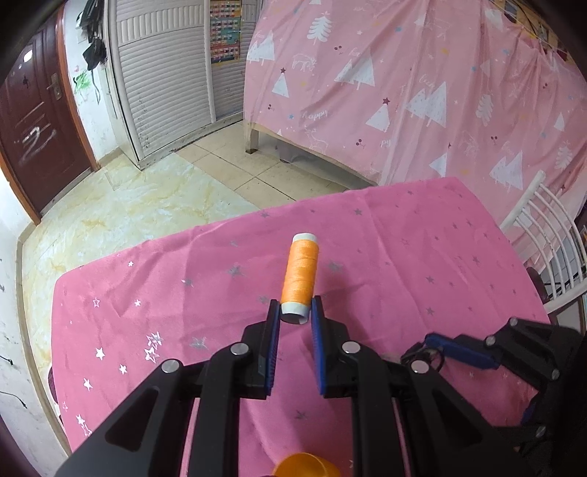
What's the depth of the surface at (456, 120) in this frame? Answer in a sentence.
The camera is 68.2 cm from the surface at (456, 120).
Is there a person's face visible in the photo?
No, there isn't.
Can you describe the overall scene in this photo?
A black gripper holds a small orange cylinder with pale ends above a table covered in a pink cloth with a star pattern. Another black mechanical device is at the right, and part of a round orange object shows at the bottom edge. Behind the table are a tiled floor, a dark brown door, a louvered panel and a pink patterned cloth.
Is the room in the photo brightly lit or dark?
The room is brightly lit.
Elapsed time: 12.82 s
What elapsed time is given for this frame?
The elapsed time is 12.82 s.
